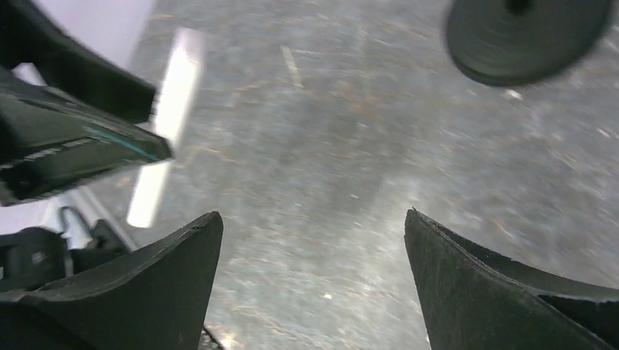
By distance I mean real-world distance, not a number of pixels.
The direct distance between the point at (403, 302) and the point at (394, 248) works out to 0.044 m.
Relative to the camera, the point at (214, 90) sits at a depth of 0.473 m.
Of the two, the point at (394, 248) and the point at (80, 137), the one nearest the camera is the point at (80, 137).
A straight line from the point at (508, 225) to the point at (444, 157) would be 0.072 m long.
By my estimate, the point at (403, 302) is 0.285 m from the camera.
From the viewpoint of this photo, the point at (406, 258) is 0.290 m away.
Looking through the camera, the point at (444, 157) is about 0.289 m away.
